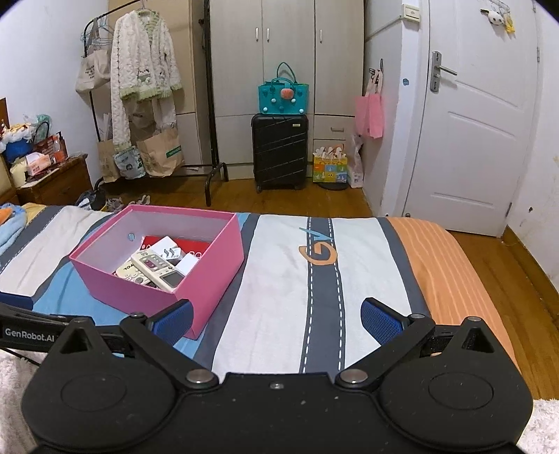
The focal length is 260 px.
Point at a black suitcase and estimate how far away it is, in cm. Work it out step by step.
Pixel: (280, 137)
Opposite edges: (253, 153), (307, 151)
Apparent size = √((307 - 253)² + (153 - 151)²) = 54 px
Real size ≈ 35.2 cm
Depth = focal length · real size / apparent size = 260 · 35.2 / 54 = 169.5 cm
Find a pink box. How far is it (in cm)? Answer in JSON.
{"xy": [96, 259], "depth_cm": 46.5}
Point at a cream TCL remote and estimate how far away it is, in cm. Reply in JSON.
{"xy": [161, 273], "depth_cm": 44.3}
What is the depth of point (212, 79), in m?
1.465
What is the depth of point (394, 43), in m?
0.937
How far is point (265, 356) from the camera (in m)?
0.336
